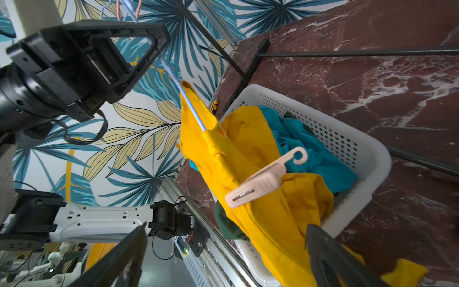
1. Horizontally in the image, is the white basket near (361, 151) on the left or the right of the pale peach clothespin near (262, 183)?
right
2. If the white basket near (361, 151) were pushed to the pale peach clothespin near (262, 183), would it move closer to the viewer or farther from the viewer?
closer
